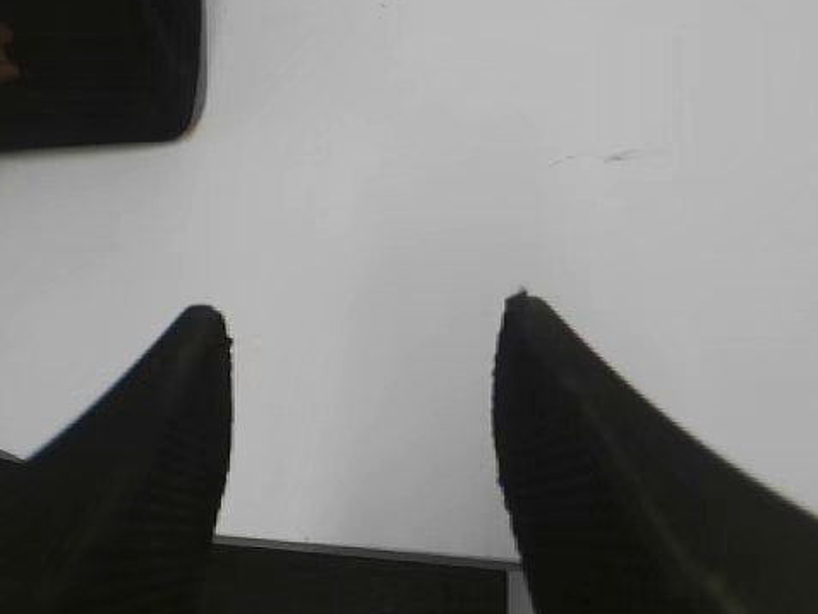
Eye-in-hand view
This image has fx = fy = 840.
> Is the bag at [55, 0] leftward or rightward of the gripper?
Left
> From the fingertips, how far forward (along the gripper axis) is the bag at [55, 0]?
~9 inches
